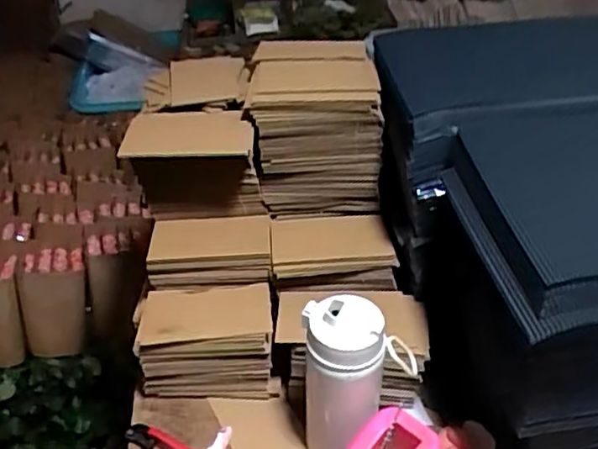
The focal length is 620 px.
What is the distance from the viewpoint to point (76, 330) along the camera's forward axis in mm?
1577

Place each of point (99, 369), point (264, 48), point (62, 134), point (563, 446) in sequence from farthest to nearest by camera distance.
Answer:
point (62, 134) > point (99, 369) > point (264, 48) > point (563, 446)

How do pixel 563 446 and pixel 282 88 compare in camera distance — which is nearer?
pixel 563 446

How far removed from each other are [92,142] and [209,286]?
1.375m

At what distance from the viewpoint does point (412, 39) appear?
31.86 inches

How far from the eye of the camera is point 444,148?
590 mm

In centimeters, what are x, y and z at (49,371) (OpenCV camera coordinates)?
(-57.4, 33.8, 143.1)

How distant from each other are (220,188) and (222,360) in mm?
213

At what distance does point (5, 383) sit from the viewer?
1.408 metres

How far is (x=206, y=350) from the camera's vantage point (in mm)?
671

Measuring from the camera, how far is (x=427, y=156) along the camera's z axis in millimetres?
599

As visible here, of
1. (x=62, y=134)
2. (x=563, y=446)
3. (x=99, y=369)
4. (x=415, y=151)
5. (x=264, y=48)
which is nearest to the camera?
(x=563, y=446)

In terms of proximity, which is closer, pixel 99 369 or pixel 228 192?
pixel 228 192

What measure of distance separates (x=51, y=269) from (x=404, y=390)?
0.989m

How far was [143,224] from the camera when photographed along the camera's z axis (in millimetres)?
1497

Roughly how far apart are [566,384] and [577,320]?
0.080 m

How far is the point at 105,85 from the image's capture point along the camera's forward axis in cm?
261.6

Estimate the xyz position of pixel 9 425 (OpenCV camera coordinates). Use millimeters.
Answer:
(-673, 466, 1444)

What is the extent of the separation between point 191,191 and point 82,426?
927 millimetres

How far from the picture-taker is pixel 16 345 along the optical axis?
1.395 m

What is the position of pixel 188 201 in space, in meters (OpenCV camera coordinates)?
(-0.142, -0.030, 0.800)

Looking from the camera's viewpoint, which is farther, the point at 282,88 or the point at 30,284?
the point at 30,284

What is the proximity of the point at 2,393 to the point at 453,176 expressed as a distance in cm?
123.0
